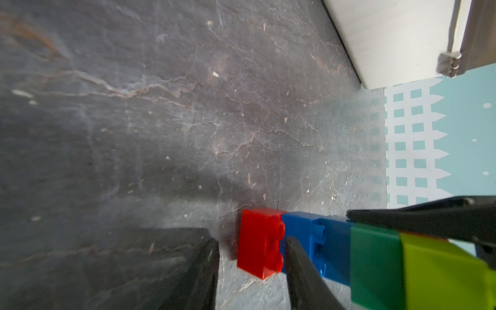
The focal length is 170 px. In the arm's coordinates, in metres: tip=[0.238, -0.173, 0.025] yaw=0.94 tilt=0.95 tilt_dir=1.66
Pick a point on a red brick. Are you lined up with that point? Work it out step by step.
Red brick: pixel (260, 241)
Where the gripper would land, going straight down: (230, 240)
Offset right in the image ≈ 0.007 m
Offset up in the image ≈ 0.003 m
Image right, in the arm's axes = (cos(yaw), sin(yaw)) = (cos(0.94), sin(0.94)) = (0.590, 0.808)
Image up, in the arm's axes = (-sin(yaw), cos(yaw)) = (-0.808, 0.590)
Move = offset right · image right + offset up · image up = 0.007 · (0.590, 0.808) + 0.003 · (-0.808, 0.590) = (0.002, 0.007) m
Target = tip + move = (0.238, -0.173) + (0.002, 0.007) = (0.240, -0.166) m
Distance to move = √(0.002² + 0.007²) = 0.007 m
Lined up (within 0.02 m)? 0.007 < 0.02, so yes
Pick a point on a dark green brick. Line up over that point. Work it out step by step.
Dark green brick: pixel (376, 265)
Where the gripper would land, going straight down: (230, 240)
Offset right in the image ≈ 0.031 m
Offset up in the image ≈ -0.001 m
Image right, in the arm's axes = (cos(yaw), sin(yaw)) = (cos(0.94), sin(0.94)) = (0.590, 0.808)
Image up, in the arm's axes = (-sin(yaw), cos(yaw)) = (-0.808, 0.590)
Move = offset right · image right + offset up · image up = 0.031 · (0.590, 0.808) + (-0.001) · (-0.808, 0.590) = (0.019, 0.024) m
Target = tip + move = (0.238, -0.173) + (0.019, 0.024) = (0.257, -0.149) m
Distance to move = √(0.019² + 0.024²) = 0.031 m
Lined up already (within 0.02 m)? 0.031 ≥ 0.02, so no
